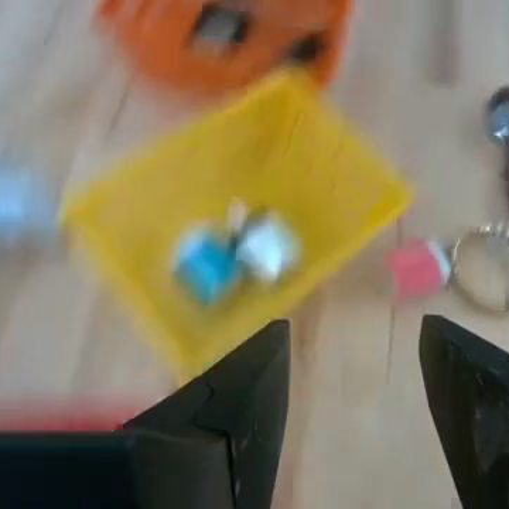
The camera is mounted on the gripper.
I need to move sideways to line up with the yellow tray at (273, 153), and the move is 4 centimetres left.
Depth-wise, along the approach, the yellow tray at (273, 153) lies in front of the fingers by 22 centimetres.
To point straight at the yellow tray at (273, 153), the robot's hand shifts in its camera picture up.
